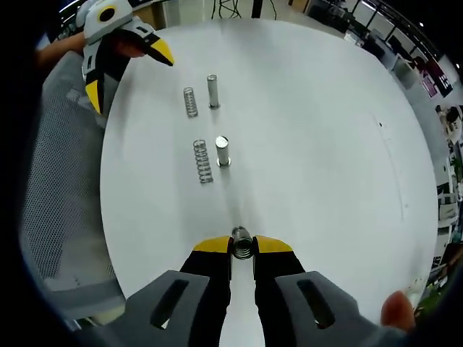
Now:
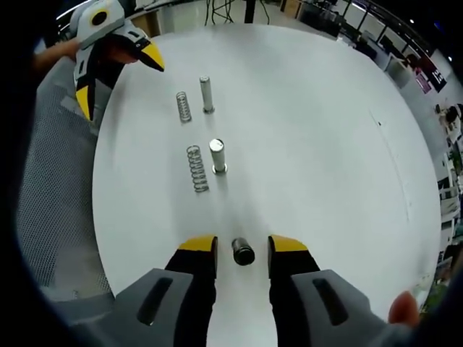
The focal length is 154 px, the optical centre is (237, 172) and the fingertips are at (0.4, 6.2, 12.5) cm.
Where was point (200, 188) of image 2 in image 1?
[205, 179]
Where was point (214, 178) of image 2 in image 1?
[218, 170]
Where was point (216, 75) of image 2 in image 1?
[223, 71]
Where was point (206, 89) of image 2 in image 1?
[213, 86]
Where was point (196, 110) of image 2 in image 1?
[202, 106]
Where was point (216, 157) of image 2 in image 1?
[221, 153]
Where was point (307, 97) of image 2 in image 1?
[309, 97]
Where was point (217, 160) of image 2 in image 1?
[221, 155]
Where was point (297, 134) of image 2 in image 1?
[298, 133]
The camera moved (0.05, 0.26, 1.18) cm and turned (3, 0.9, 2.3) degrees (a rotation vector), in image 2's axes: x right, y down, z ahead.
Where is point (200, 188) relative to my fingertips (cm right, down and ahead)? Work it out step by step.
Same point in image 1: (205, 179)
Lens distortion: small
With the camera's turn undone = (205, 179) rotated by (-3, -0.9, -2.3) degrees = (203, 188)
Shift in x = 203 - 200 = 3 px, too small to triangulate
Estimated depth ~ 16.4 cm
Right of the camera = (x - centre x) * depth / focal length = (200 - 237) * 16.4 / 154 = -3.9 cm
Down from the camera = (y - centre y) * depth / focal length = (188 - 172) * 16.4 / 154 = 1.7 cm
Offset = (right, down, depth) - fingertips = (-3.9, 1.7, 16.4) - (0.4, 6.2, 12.5) = (-4.3, -4.5, 3.9) cm
Would closing now pinch that exact spot? no
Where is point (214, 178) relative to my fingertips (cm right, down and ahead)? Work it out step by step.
Same point in image 1: (218, 170)
Lens distortion: small
With the camera's turn undone = (218, 170) rotated by (-3, -0.9, -2.3) degrees = (216, 179)
Shift in x = 216 - 214 = 2 px, too small to triangulate
Estimated depth ~ 16.9 cm
Right of the camera = (x - centre x) * depth / focal length = (214 - 237) * 16.9 / 154 = -2.5 cm
Down from the camera = (y - centre y) * depth / focal length = (178 - 172) * 16.9 / 154 = 0.7 cm
Offset = (right, down, depth) - fingertips = (-2.5, 0.7, 16.9) - (0.4, 6.2, 12.5) = (-2.9, -5.5, 4.4) cm
Would closing now pinch that exact spot? no
